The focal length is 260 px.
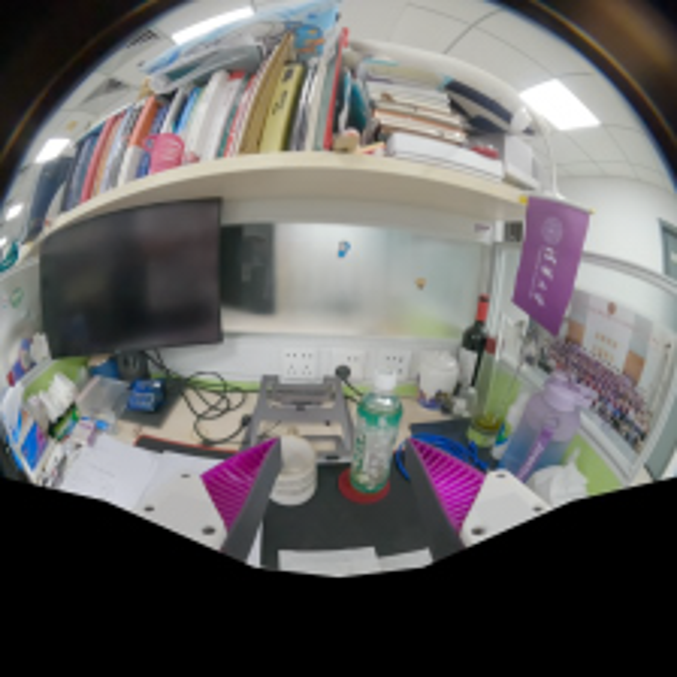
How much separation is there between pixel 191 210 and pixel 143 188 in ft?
0.64

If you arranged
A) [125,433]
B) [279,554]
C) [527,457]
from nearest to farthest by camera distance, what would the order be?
[279,554] < [527,457] < [125,433]

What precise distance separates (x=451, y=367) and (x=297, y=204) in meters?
0.59

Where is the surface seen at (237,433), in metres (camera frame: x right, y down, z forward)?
(-0.246, 0.232, 0.576)

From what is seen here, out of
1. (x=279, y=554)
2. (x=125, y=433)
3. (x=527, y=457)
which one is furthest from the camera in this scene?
(x=125, y=433)

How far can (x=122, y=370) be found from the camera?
61.7 centimetres

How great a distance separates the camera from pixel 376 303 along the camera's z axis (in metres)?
0.75

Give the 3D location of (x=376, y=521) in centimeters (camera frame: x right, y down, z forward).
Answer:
(6.5, 32.2, 37.8)

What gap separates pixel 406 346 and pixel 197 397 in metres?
0.65

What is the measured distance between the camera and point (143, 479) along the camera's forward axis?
373mm

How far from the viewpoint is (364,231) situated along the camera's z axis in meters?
0.68

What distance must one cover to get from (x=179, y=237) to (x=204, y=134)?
0.28 meters

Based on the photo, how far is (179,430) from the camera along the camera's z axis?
0.56 meters

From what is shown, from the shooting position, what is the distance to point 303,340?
738 millimetres

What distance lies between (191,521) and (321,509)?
0.42 m

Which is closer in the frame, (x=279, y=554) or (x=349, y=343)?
(x=279, y=554)

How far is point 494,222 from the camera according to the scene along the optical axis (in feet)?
2.08

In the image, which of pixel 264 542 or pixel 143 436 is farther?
pixel 143 436

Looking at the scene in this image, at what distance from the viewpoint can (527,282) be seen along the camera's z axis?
407mm

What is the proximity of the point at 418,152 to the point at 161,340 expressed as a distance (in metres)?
0.72

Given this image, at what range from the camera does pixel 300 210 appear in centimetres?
63.1

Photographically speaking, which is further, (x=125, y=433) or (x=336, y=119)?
(x=125, y=433)

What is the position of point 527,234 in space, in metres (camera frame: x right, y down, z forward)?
(0.364, -0.200, 0.383)
